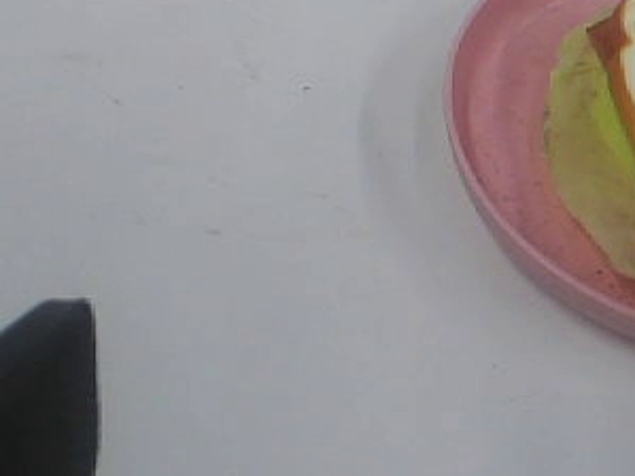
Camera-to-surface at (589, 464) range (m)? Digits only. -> 0.364
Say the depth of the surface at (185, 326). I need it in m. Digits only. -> 0.400
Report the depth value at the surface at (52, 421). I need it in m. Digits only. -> 0.108
